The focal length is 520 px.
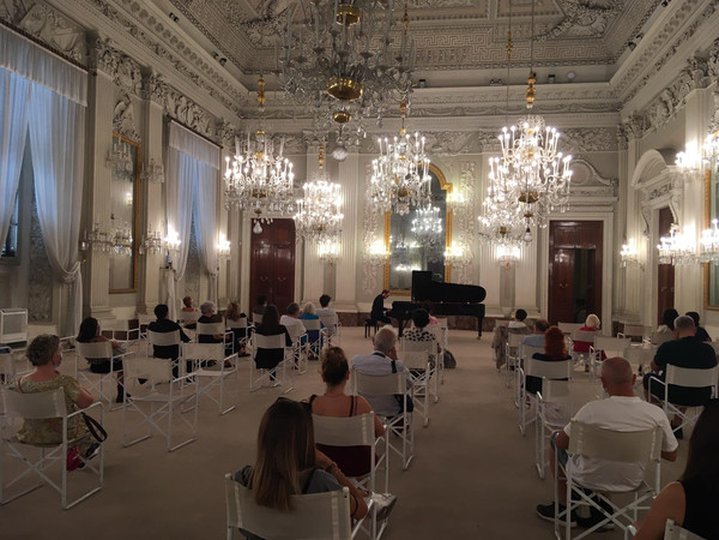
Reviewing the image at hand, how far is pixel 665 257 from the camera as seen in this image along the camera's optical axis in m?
9.48

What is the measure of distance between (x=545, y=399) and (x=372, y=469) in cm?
144

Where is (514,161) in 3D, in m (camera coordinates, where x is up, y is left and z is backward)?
(1.72, -2.46, -8.30)

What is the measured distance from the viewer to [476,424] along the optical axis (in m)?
5.42

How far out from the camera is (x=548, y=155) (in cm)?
855

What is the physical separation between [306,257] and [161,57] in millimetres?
6328

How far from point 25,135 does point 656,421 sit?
27.4 ft

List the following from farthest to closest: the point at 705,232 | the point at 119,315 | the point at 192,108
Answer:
the point at 192,108 > the point at 119,315 > the point at 705,232

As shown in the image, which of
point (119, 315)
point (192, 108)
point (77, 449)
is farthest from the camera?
point (192, 108)

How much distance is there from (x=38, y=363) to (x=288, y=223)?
39.1 feet

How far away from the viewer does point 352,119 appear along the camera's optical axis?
7.25 m

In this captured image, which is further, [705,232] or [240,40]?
[240,40]

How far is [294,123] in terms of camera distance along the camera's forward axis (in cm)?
1470

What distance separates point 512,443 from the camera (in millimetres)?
4828

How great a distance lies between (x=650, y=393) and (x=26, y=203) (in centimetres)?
888

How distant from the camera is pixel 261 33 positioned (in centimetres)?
1388

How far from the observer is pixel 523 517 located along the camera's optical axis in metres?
3.34

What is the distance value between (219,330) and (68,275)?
9.39 ft

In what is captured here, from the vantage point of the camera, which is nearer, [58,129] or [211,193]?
[58,129]

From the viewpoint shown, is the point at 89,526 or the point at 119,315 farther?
the point at 119,315

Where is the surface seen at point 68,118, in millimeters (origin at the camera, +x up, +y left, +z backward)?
(2402, 4606, -8297)

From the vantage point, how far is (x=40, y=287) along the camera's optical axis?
8227mm

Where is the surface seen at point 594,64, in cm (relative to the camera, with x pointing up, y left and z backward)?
(526, -603, -1340)
